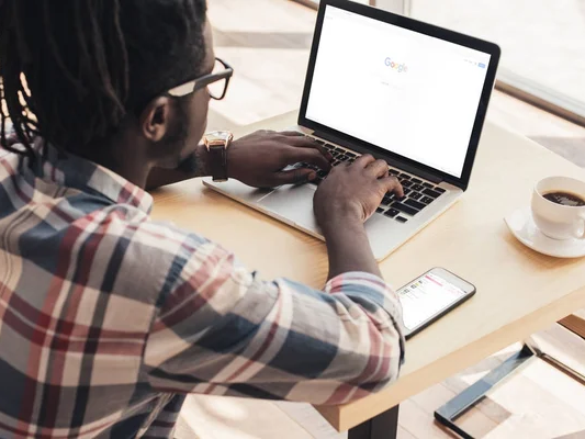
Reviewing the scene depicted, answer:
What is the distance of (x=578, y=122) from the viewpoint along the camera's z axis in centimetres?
315

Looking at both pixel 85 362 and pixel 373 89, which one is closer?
pixel 85 362

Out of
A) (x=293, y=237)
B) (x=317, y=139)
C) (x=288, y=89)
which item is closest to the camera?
(x=293, y=237)

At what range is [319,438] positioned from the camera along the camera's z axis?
6.23ft

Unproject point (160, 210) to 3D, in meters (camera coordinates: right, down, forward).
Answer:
(-0.21, -0.02, 1.38)

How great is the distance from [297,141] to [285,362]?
60 centimetres

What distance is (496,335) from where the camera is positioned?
1.11m

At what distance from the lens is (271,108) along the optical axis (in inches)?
132

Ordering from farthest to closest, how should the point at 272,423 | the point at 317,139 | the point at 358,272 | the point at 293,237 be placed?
1. the point at 272,423
2. the point at 317,139
3. the point at 293,237
4. the point at 358,272

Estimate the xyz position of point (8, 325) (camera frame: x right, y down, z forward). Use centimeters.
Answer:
(-30, 11, 89)

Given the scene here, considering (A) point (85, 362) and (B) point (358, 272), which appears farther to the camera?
(B) point (358, 272)

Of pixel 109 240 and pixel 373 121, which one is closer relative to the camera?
pixel 109 240

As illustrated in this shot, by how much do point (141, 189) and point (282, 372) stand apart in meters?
0.27

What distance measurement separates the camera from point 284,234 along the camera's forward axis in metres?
1.31

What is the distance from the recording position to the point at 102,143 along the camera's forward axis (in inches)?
37.3

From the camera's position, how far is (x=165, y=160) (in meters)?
1.03

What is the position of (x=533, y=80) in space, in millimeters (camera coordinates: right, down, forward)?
(952, -547, 3362)

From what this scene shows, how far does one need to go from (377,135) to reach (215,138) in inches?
11.2

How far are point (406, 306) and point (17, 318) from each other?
20.0 inches

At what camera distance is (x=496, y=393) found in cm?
200

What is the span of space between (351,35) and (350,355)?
71cm

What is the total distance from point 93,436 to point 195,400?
110 cm

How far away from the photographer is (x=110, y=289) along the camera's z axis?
0.84 meters
